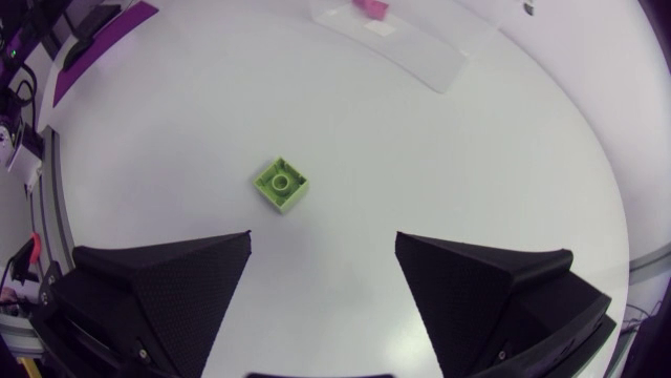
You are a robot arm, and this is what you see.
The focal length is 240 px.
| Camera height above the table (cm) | 19 |
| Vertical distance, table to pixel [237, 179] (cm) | 0 |
